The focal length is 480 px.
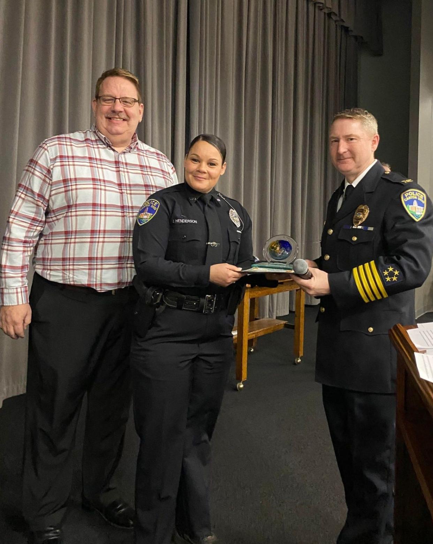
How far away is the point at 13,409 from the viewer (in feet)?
9.54

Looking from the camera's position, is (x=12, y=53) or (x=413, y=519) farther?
(x=12, y=53)

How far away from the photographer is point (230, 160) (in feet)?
15.8

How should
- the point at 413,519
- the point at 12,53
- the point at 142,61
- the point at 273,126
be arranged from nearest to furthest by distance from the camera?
the point at 413,519 → the point at 12,53 → the point at 142,61 → the point at 273,126

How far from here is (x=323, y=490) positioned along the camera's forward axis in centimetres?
204

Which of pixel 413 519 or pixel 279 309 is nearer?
pixel 413 519

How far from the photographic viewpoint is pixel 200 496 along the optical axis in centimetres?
159

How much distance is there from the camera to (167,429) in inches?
57.8

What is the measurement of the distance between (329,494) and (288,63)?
473 cm

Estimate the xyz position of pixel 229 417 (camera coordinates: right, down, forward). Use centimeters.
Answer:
(8, 84, 280)

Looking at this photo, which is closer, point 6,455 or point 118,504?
point 118,504

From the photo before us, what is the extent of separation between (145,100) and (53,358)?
106 inches

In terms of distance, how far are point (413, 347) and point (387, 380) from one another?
1.38ft

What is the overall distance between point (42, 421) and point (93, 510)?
464 millimetres

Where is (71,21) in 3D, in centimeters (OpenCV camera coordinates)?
(-98, -171, 329)

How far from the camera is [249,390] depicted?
3.26 metres

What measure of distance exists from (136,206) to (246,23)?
380 centimetres

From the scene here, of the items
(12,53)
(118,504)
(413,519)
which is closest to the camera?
(413,519)

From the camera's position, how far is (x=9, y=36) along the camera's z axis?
2.95 meters

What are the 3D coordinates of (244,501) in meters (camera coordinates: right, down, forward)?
(0.11, 0.92, 1.95)

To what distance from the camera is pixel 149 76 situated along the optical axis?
3.78 meters

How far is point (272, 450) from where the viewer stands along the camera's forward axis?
2.40m

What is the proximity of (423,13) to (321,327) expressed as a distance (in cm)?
555
